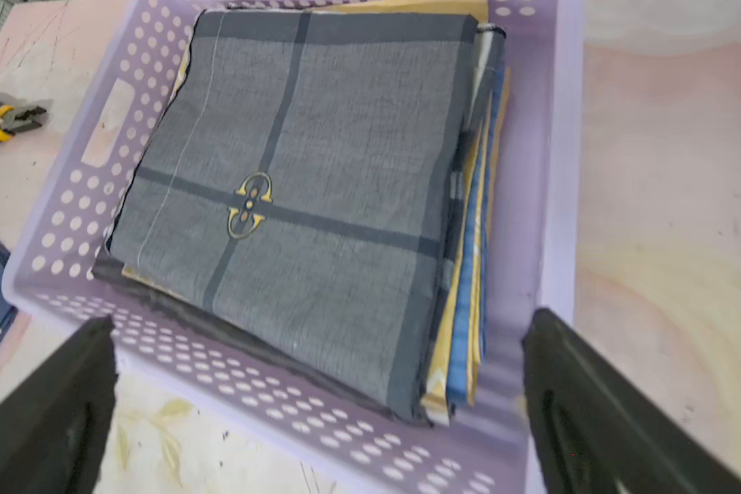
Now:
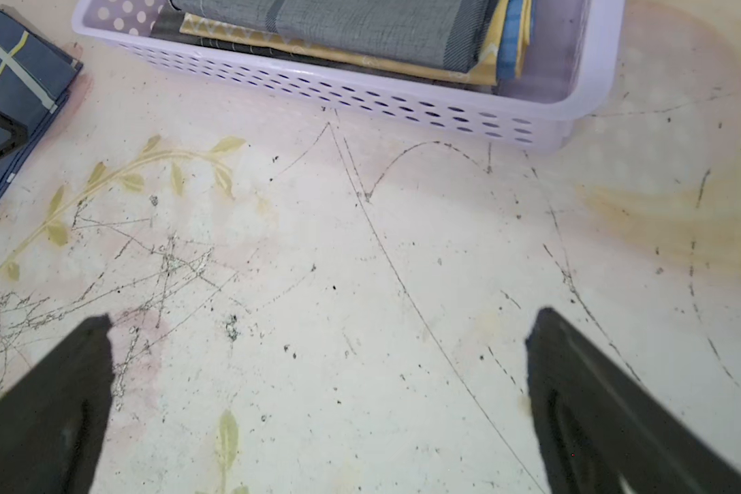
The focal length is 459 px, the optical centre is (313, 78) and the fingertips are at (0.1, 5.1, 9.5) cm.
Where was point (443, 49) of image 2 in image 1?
[384, 388]
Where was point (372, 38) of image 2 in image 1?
[312, 353]
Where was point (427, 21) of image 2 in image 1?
[368, 342]
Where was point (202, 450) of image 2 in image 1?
out of view
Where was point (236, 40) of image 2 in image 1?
[177, 312]
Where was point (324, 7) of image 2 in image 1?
[262, 297]
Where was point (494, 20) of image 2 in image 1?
[440, 339]
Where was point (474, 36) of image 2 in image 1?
[418, 371]
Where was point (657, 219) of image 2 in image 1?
out of view
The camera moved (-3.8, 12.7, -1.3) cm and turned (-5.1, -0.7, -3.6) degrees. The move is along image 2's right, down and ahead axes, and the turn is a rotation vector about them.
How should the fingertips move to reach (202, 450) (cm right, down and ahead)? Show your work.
In image 1: out of view, so can't triangulate
Depth ~ 26.4 cm
Right of the camera ~ -6.4 cm
Down from the camera ~ 20.0 cm
From the fingertips = (right, down, depth) - fingertips = (-6.4, 20.0, 26.4) - (0.1, 5.1, 9.5) = (-6.5, 14.9, 16.9) cm
If I closed now, would that point be between the fingertips? no
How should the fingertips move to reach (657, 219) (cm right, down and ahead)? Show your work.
In image 1: out of view, so can't triangulate
Depth ~ 22.1 cm
Right of the camera ~ 16.6 cm
Down from the camera ~ 6.4 cm
From the fingertips = (right, down, depth) - fingertips = (16.6, 6.4, 22.1) - (0.1, 5.1, 9.5) = (16.5, 1.3, 12.6) cm
If I closed now, would that point be between the fingertips? no
